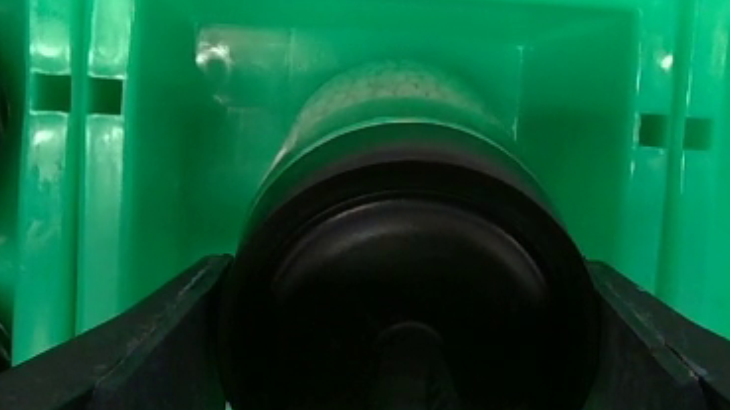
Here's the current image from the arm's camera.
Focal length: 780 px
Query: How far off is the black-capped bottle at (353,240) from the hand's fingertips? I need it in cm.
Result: 3.8 cm away.
